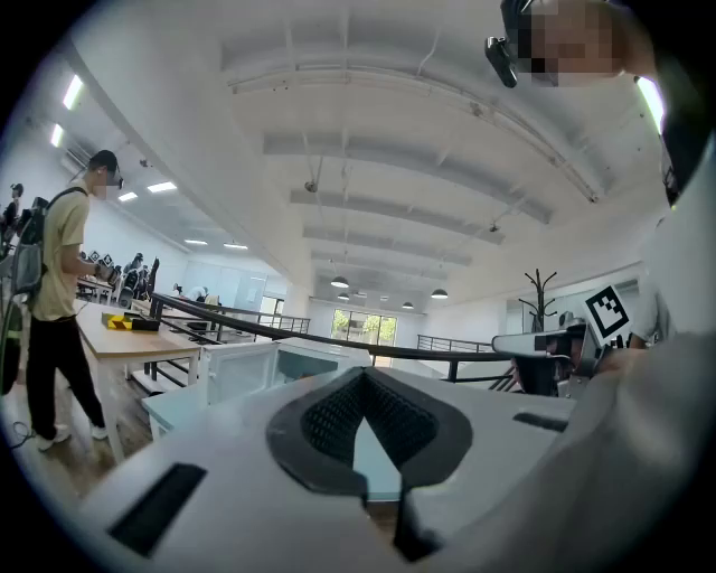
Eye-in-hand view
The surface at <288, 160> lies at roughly 228 centimeters from the camera.
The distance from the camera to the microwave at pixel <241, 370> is 48 centimeters.
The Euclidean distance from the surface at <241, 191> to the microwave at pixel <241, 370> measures 261 centimeters.
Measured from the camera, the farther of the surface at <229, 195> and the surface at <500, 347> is the surface at <229, 195>.
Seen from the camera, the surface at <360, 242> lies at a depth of 453 centimeters.
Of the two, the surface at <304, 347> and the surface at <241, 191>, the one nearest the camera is the surface at <304, 347>.
